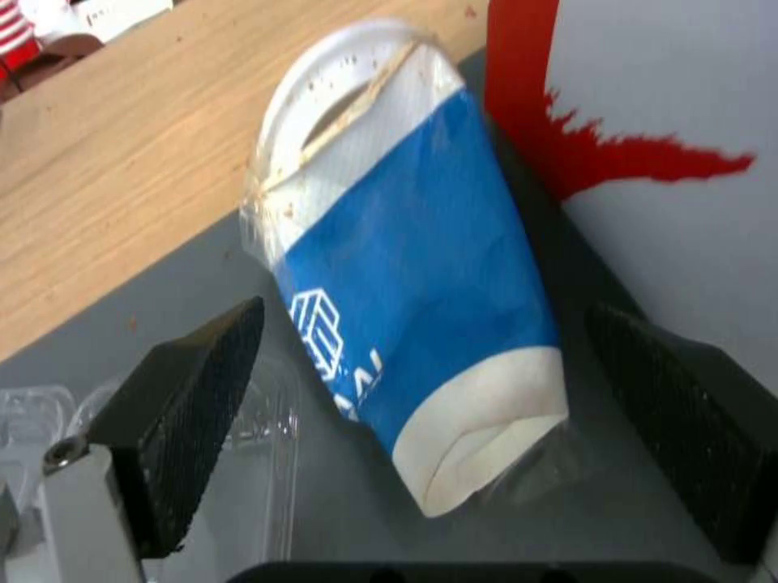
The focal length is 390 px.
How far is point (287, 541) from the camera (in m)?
0.15
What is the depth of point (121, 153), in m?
0.29
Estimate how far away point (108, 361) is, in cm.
20.2
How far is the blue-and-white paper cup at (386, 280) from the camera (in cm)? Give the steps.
True size ≈ 8.8 cm
Edges: (290, 316), (523, 230)
Apparent size = √((523 - 290)² + (316 - 230)²) = 248 px
Depth = focal length · true size / apparent size = 390 · 8.8 / 248 = 13.8 cm
